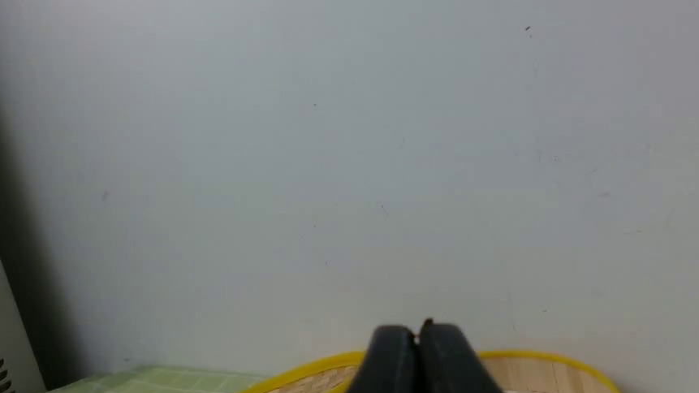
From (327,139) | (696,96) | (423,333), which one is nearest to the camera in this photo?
(423,333)

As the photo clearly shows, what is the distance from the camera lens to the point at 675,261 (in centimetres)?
65.0

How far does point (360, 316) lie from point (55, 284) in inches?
23.51

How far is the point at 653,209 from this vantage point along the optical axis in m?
0.648

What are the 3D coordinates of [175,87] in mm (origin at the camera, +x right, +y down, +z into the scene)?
(-217, -137, 936)

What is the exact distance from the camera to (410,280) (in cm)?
82.9

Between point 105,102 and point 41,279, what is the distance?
15.58 inches

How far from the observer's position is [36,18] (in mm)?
1039

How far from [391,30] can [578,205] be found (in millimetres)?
254

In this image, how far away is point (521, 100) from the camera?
0.687 metres

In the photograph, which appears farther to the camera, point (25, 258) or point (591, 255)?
point (25, 258)

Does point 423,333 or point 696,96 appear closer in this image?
point 423,333

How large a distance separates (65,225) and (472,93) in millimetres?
726

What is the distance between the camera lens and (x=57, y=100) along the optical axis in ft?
3.511

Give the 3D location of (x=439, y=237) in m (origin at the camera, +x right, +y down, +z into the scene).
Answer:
(0.097, 0.044, 0.788)

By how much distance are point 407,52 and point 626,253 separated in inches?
11.36

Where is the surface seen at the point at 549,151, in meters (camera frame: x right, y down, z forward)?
(0.189, -0.043, 0.687)

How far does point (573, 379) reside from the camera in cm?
71.7

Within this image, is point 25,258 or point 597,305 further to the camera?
point 25,258

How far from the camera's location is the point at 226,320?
103.2cm

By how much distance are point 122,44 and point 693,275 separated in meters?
0.729

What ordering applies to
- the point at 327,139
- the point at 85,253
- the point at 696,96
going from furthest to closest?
the point at 85,253
the point at 327,139
the point at 696,96

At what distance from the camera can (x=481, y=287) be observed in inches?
30.67
